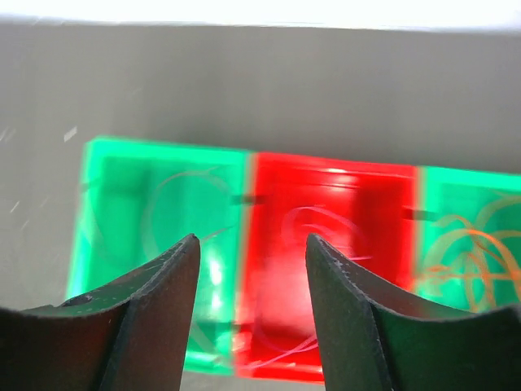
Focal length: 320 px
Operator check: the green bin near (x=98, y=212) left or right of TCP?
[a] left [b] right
a
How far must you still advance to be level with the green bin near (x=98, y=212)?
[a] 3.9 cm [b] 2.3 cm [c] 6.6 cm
c
